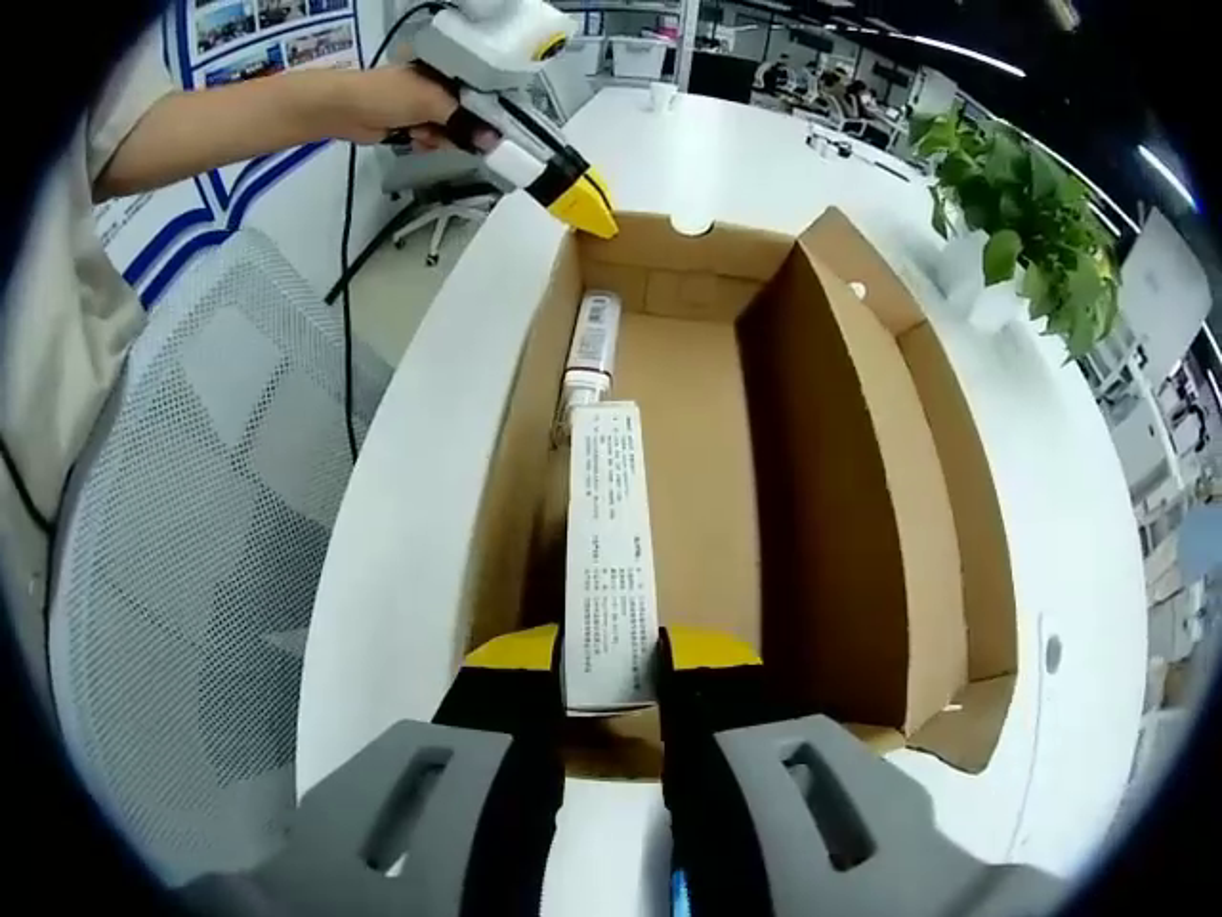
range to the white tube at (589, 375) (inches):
9.2
